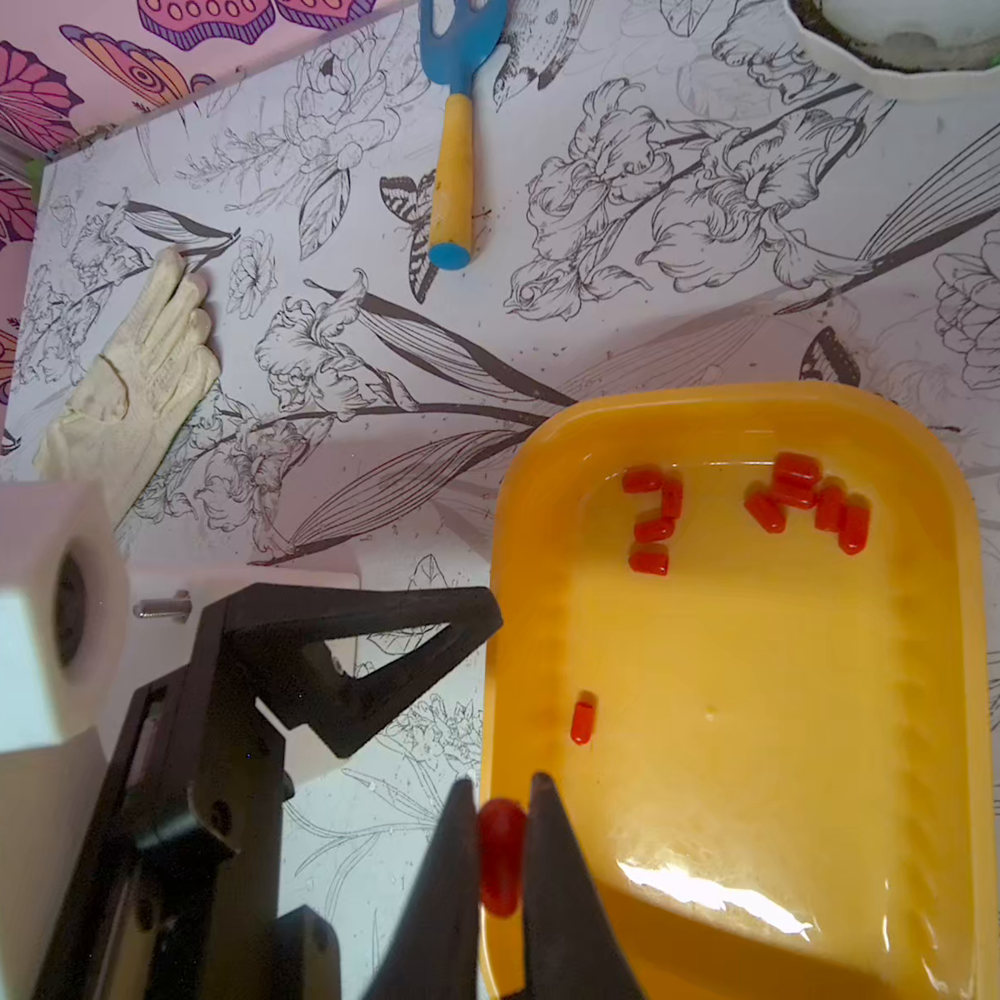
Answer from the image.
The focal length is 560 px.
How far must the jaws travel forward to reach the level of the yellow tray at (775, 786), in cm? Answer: approximately 10.1 centimeters
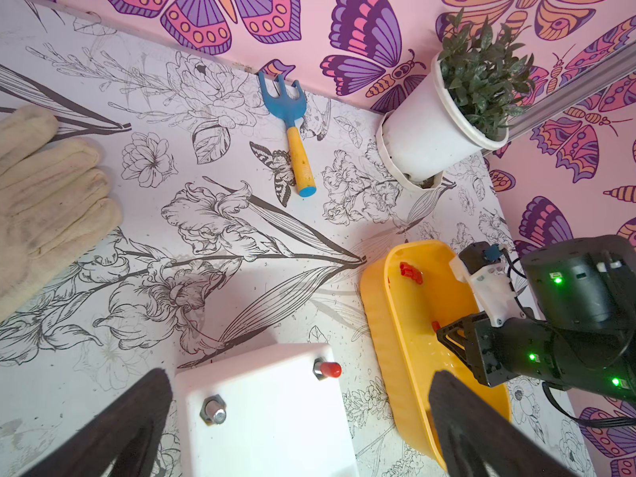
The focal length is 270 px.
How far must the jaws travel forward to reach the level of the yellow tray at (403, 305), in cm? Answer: approximately 25.2 centimeters
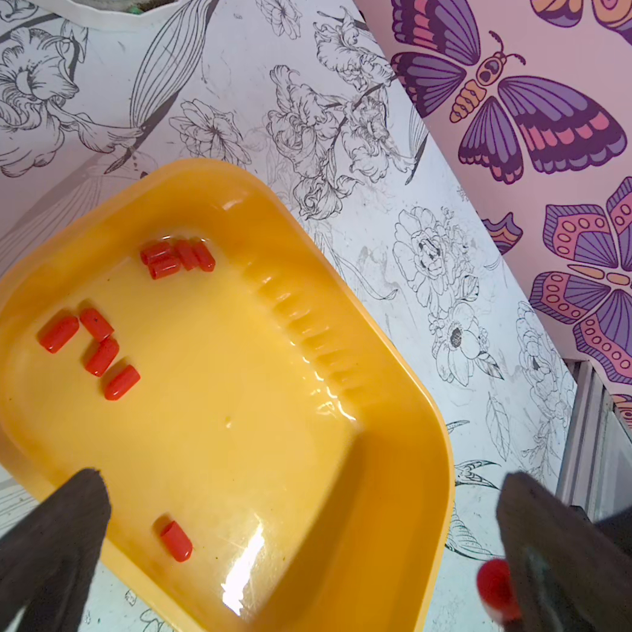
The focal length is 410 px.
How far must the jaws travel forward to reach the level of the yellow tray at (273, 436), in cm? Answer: approximately 12.3 centimeters
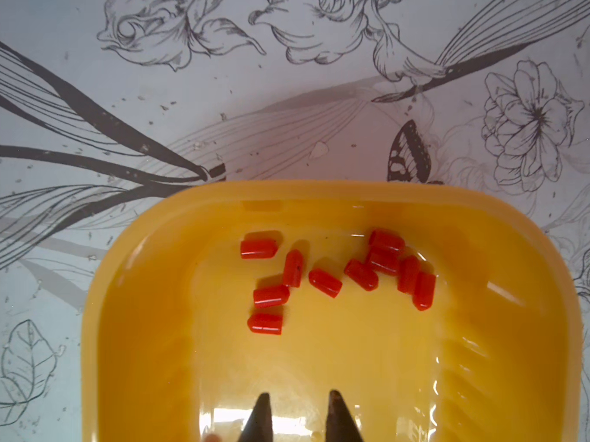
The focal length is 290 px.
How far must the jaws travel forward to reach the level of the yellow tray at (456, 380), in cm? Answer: approximately 4.6 centimeters
